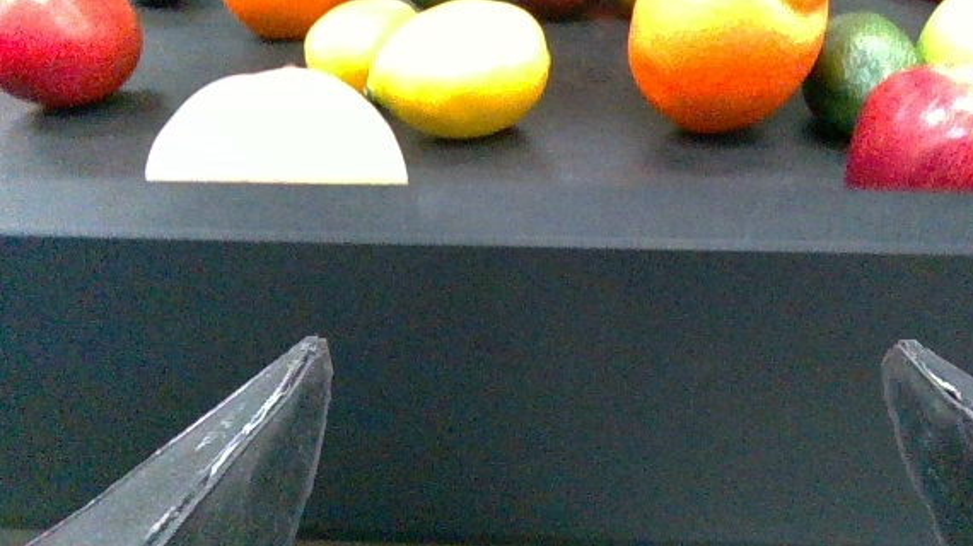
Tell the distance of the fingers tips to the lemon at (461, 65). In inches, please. 8.9
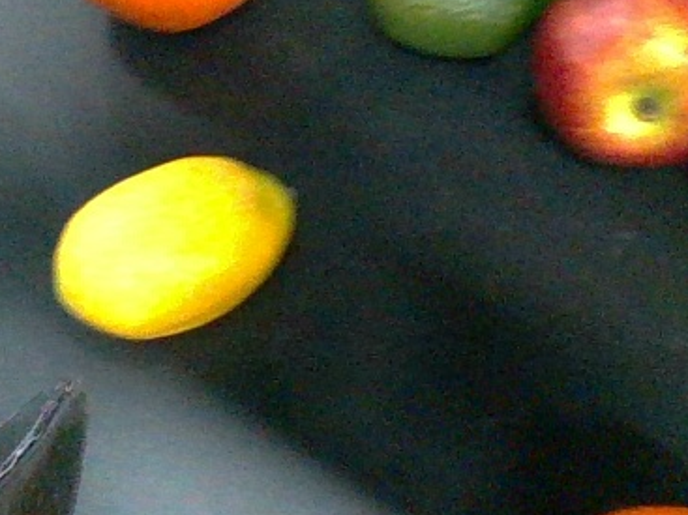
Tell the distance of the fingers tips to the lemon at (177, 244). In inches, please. 5.8
